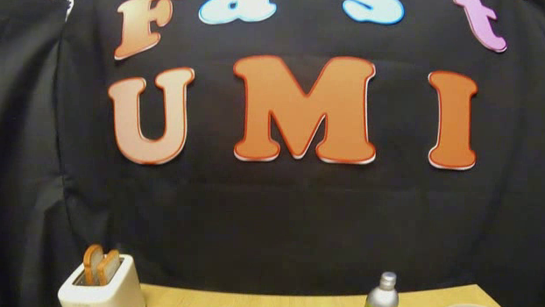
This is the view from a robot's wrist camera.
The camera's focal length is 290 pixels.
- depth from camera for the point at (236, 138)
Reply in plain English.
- Somewhere near 76.0 centimeters.
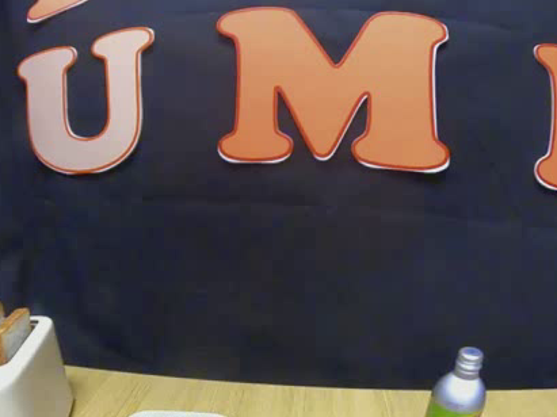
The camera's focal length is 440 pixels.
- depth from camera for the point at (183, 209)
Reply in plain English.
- Somewhere near 76.3 centimeters.
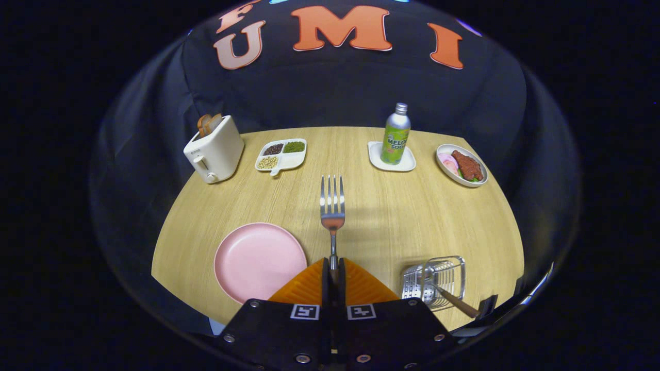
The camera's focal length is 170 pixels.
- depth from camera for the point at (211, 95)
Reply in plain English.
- Somewhere near 58.0 centimeters.
